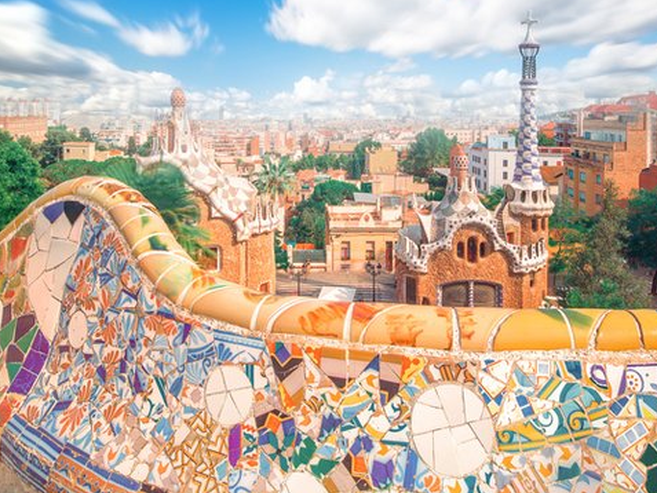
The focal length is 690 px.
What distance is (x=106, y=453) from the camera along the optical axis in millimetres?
3635

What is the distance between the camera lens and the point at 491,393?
9.96 ft

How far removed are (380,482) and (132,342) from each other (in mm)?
1637

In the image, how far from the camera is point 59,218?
462 centimetres

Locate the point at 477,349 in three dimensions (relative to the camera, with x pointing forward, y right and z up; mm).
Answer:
(3076, 676, -467)

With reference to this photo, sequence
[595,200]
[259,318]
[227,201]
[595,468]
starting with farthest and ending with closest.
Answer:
[595,200] → [227,201] → [259,318] → [595,468]

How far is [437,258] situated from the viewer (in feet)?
55.1

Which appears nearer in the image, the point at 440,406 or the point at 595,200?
the point at 440,406

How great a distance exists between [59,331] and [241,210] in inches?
481

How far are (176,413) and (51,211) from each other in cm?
193

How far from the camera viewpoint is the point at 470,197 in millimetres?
16739

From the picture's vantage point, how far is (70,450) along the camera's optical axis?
12.4 feet

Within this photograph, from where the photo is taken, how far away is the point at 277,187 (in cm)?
3544

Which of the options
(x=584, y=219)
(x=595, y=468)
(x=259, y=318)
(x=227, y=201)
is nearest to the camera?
(x=595, y=468)

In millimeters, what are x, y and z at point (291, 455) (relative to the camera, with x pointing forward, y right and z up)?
(3192, -175, -985)

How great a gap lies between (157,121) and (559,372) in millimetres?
15085

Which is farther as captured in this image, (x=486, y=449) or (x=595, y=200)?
(x=595, y=200)

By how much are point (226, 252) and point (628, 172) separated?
2776 cm

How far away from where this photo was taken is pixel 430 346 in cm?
311

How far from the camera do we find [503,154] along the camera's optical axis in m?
58.1

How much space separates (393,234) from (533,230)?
36.6ft

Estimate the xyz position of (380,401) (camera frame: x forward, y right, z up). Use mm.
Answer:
(3125, 242, -716)

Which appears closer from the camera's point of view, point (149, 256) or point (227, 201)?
point (149, 256)
